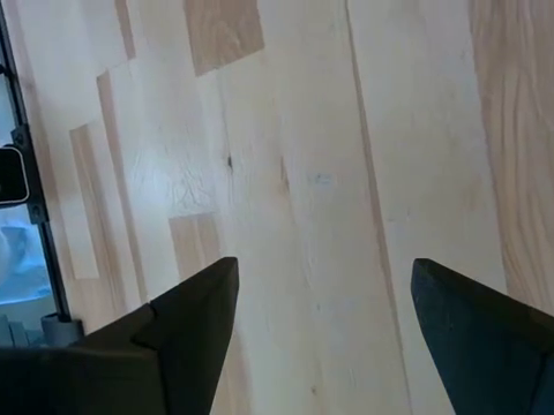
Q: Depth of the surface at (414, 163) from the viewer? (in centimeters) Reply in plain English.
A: The camera sees the surface at (414, 163) at a depth of 14.8 cm.
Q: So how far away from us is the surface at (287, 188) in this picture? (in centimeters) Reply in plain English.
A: In camera coordinates, the surface at (287, 188) has a depth of 18.3 cm.
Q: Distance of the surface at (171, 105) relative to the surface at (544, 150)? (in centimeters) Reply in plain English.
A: Straight-line distance, the surface at (544, 150) to the surface at (171, 105): 18.3 cm.
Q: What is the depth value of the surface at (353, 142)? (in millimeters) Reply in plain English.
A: Seen from the camera, the surface at (353, 142) lies at a depth of 161 mm.
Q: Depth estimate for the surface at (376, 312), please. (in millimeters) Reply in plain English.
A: Measured from the camera, the surface at (376, 312) is 166 mm away.
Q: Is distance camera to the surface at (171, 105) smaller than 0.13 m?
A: no
